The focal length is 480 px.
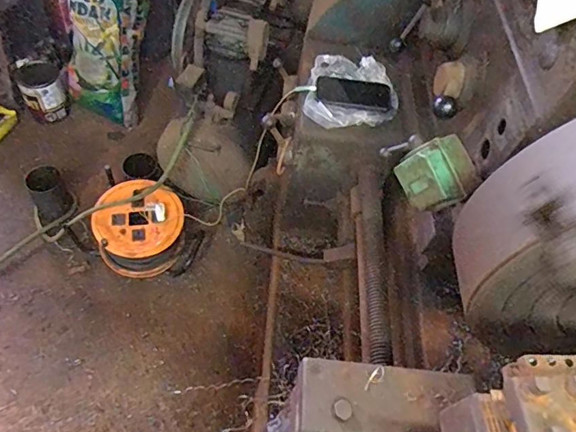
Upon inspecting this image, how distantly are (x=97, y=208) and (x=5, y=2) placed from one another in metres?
0.79

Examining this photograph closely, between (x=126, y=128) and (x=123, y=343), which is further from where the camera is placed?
(x=126, y=128)

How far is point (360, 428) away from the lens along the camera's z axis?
61.4 centimetres

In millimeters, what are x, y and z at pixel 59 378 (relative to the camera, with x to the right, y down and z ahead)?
(-654, 462, 1369)

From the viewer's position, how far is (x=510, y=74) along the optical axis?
691 millimetres

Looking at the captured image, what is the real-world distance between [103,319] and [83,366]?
0.467 feet

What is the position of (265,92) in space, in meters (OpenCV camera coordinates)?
(-0.068, -0.367, 1.422)

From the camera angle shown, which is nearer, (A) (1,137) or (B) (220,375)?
(B) (220,375)

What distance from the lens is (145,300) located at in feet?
4.95

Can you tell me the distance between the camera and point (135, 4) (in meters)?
1.61

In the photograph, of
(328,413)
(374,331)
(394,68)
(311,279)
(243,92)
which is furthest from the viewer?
(243,92)

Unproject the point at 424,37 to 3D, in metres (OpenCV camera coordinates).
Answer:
(0.249, -0.328, 0.890)

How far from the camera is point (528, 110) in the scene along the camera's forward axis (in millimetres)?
635

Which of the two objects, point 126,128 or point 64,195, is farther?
point 126,128

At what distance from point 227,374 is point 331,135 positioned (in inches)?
31.02

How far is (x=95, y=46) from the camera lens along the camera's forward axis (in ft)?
5.28

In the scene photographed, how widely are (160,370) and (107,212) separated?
0.49 m

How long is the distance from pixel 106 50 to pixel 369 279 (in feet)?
4.15

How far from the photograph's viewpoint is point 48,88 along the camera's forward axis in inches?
65.53

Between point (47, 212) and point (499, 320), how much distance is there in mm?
1396

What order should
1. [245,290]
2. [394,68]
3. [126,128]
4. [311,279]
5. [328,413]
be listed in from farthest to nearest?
[126,128]
[245,290]
[311,279]
[394,68]
[328,413]

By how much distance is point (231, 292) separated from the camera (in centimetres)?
153.7

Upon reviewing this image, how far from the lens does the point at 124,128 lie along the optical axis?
178.8 centimetres
